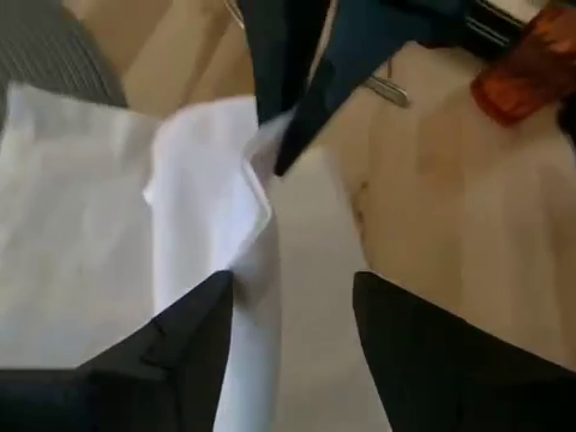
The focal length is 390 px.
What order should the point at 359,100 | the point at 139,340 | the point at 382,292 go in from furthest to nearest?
the point at 359,100, the point at 382,292, the point at 139,340

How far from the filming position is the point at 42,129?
209mm

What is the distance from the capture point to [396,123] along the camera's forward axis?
34.1 cm

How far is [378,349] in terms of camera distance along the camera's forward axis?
8.8 cm

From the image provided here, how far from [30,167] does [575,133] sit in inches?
20.70

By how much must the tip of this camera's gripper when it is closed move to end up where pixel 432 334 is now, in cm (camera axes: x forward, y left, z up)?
(-4.1, -2.4, 0.0)

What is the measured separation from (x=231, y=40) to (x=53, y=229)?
0.656ft

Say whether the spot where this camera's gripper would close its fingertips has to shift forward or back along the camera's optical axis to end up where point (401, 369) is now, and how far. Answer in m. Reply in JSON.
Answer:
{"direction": "back", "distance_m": 0.032}

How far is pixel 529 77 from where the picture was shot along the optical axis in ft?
1.226

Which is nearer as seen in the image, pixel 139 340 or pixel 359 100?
pixel 139 340

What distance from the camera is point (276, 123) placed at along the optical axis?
0.135m

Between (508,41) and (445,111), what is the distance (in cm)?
14.4

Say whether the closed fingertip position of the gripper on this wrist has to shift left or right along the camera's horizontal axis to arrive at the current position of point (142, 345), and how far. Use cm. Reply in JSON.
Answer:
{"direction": "left", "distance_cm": 2.4}

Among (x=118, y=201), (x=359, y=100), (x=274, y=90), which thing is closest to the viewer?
(x=274, y=90)

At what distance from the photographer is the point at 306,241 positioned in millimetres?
251

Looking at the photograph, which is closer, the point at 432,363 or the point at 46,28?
the point at 432,363

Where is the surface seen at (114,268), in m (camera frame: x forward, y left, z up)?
(0.194, 0.090, -0.027)

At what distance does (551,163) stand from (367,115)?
0.714 ft

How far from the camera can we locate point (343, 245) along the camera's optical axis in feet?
0.857

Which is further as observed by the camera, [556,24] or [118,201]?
[556,24]

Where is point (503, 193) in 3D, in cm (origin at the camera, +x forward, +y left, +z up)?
(35.7, -18.9, 1.9)

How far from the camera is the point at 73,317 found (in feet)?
0.580

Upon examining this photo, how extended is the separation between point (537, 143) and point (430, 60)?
0.458ft

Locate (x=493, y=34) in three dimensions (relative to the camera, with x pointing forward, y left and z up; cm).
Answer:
(44.4, -22.4, 19.9)

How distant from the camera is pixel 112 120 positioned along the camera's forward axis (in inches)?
9.05

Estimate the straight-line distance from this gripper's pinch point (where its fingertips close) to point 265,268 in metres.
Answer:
0.009
